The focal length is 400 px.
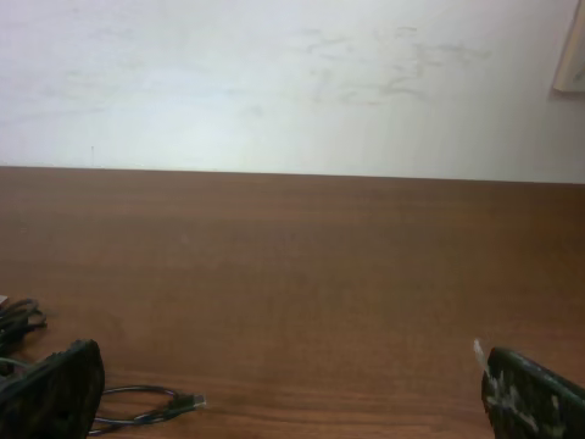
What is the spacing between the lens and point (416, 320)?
349mm

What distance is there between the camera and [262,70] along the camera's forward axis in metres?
0.559

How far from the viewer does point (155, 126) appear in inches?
23.87

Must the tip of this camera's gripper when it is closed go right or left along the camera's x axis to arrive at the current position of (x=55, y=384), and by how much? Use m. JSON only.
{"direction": "left", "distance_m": 0.047}

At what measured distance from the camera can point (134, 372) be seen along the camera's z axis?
11.72 inches

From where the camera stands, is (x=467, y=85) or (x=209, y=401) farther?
(x=467, y=85)

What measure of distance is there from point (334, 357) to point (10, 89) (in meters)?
0.613

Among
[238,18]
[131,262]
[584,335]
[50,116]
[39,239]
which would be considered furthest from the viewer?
[50,116]

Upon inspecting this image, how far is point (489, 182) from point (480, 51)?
19.7 cm

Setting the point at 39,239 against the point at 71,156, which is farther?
the point at 71,156

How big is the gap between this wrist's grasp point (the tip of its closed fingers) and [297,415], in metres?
0.200

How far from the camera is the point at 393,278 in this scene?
40.1 cm

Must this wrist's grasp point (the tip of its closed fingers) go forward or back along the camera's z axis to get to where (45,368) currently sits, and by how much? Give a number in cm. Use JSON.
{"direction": "back", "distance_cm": 1.9}

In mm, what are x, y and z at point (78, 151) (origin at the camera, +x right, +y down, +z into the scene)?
(-342, -108, 633)

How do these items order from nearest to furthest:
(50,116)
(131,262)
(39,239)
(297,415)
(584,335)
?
(297,415) < (584,335) < (131,262) < (39,239) < (50,116)

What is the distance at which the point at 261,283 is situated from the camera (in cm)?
39.2

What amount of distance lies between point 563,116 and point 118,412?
656 mm

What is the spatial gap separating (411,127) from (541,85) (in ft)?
0.606

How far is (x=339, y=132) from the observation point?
59.7cm

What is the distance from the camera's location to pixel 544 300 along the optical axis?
0.373 m

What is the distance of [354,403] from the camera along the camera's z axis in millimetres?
276

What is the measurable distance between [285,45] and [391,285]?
0.356 meters

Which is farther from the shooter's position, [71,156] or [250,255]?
[71,156]

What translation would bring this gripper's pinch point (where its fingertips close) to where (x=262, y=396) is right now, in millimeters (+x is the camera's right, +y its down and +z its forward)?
(-22, 91, 186)

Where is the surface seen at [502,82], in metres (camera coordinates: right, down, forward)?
(0.296, -0.193, 0.548)

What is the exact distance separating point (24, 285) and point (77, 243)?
0.260 feet

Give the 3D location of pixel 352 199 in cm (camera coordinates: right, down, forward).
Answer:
(8.5, -2.8, 55.8)
